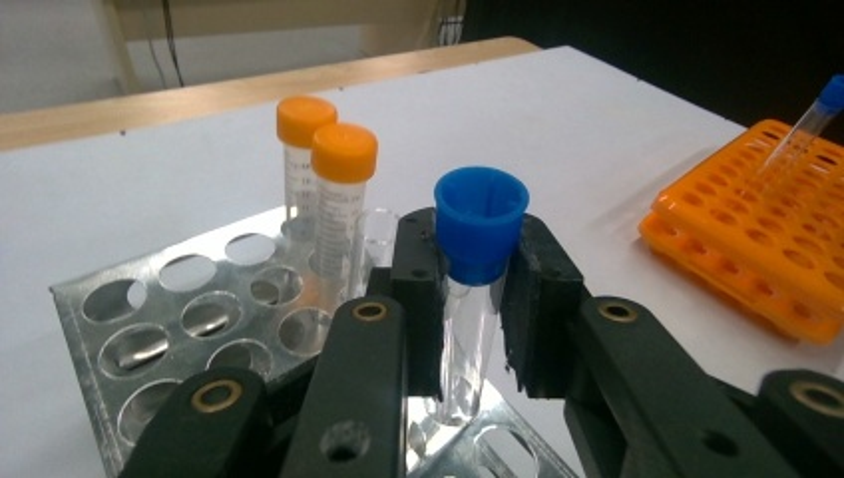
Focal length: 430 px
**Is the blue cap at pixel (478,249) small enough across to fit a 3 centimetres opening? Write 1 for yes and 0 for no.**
1

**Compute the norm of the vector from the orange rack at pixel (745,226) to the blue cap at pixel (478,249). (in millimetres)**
About 272 millimetres.

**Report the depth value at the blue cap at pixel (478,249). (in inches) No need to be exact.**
About 3 inches.

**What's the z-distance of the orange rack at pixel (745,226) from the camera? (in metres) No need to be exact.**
About 0.28 metres.

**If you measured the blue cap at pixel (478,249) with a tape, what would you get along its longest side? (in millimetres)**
About 26 millimetres.

